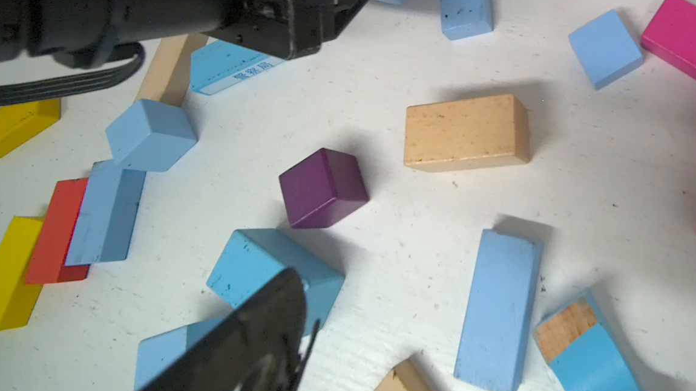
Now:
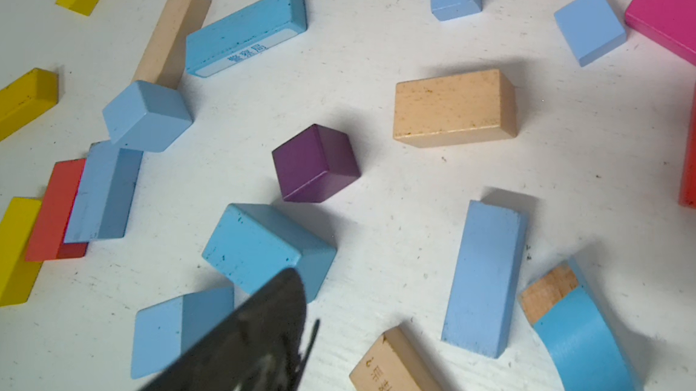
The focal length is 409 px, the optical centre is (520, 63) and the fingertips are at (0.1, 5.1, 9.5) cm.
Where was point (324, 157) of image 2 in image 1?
[332, 182]
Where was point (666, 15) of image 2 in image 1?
[683, 38]
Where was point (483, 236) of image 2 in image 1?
[496, 266]
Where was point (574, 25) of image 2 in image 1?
[588, 47]
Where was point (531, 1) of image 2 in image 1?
[544, 21]
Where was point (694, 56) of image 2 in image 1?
out of view
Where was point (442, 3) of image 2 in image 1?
[453, 23]
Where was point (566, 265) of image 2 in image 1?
[584, 301]
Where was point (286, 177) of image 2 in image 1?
[293, 202]
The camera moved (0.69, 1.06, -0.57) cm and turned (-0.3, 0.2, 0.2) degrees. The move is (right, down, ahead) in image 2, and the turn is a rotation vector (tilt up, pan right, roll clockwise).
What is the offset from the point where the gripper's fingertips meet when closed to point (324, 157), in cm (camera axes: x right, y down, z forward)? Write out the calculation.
Match in image 1: (332, 182)
Lens distortion: small, but non-square pixels can throw off triangulation
Depth: about 22.1 cm
Right of the camera: about -10.6 cm
Down from the camera: about 4.8 cm
Offset = (right, down, depth) - fingertips = (-10.6, 4.8, 22.1) - (0.1, 5.1, 9.5) = (-10.7, -0.3, 12.6) cm
Between the fingers? no
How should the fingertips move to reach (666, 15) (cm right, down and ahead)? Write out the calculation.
Match in image 1: (683, 38)
Lens distortion: small
With the camera's turn undone = (683, 38) rotated by (0.3, -0.2, -0.2) degrees = (681, 35)
Disparity in y = 35 - 15 = 20 px
Pixels from centre = 35 - 63 = -28 px
Depth = (focal length * move down - pixels from centre * move ahead) / disparity = (409 * 1.06 - (-28) * (-0.57)) / 20 = (433.54 - 15.96) / 20 = 417.58 / 20 = 20.9 cm
Right of the camera: about 7.4 cm
Down from the camera: about -2.3 cm
Offset = (right, down, depth) - fingertips = (7.4, -2.3, 20.9) - (0.1, 5.1, 9.5) = (7.3, -7.4, 11.4) cm
Between the fingers? no
